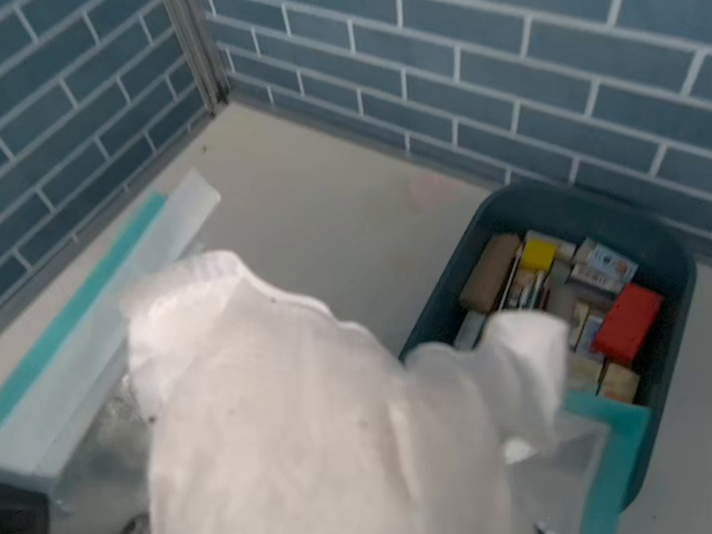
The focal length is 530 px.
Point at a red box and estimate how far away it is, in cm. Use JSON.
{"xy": [636, 307], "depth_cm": 42.2}
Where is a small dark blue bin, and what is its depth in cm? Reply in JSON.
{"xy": [568, 213], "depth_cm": 47.2}
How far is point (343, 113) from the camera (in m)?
0.679
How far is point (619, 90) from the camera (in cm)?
44.0
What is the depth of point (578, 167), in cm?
51.8
